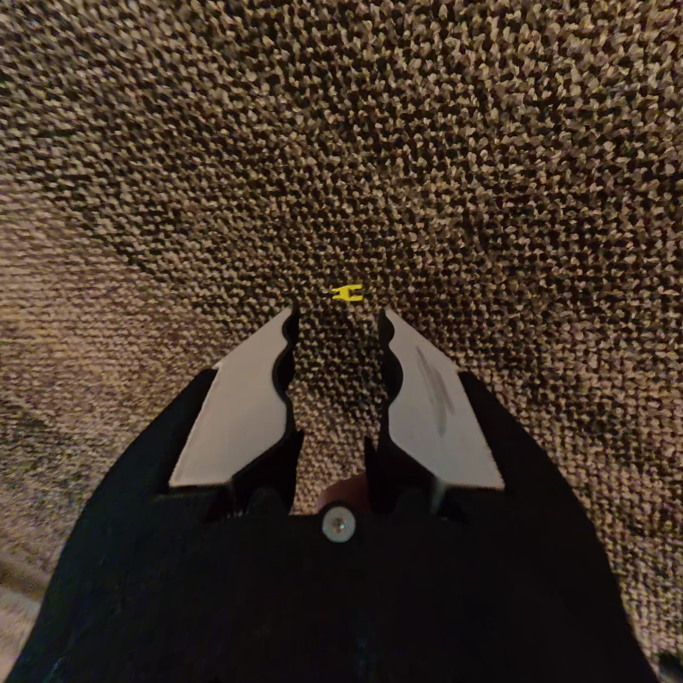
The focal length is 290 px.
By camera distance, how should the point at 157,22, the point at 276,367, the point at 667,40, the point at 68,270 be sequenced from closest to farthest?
the point at 276,367, the point at 667,40, the point at 157,22, the point at 68,270

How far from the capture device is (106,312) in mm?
220

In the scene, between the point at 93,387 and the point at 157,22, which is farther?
the point at 93,387

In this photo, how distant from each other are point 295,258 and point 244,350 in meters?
0.100

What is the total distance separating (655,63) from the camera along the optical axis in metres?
0.129

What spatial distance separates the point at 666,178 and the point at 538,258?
6.3cm

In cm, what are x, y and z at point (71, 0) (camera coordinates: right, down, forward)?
(-14.8, -18.7, 15.7)

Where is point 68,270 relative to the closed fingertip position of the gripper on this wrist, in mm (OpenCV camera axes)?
(-204, -38, 60)

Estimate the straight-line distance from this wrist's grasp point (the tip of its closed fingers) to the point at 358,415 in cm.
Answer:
9.5

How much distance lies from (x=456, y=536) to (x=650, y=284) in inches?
7.70

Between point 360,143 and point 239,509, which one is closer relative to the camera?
point 239,509

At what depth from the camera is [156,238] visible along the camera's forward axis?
0.193 meters

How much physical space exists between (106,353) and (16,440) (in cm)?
16.3

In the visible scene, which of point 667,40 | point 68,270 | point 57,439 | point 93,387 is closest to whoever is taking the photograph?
point 667,40

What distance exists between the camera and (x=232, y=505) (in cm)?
6.3

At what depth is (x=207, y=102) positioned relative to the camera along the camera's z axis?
0.535ft

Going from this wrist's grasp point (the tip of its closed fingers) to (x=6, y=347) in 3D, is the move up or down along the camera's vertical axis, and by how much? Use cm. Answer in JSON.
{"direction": "down", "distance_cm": 2.0}

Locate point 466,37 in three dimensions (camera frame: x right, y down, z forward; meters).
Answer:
(0.060, -0.145, 0.137)

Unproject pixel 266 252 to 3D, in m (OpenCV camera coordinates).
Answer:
(-0.048, -0.058, 0.185)

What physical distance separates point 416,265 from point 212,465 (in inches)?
5.96

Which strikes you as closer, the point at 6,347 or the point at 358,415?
the point at 358,415

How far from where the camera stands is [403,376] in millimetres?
93

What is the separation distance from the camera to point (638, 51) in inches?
5.08

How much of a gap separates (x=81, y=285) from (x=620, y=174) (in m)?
0.345

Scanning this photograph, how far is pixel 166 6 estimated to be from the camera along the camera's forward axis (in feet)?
0.497

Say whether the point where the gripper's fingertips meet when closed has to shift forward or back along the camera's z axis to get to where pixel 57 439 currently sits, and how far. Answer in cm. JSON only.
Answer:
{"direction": "forward", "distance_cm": 11.9}

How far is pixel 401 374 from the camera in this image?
0.094 meters
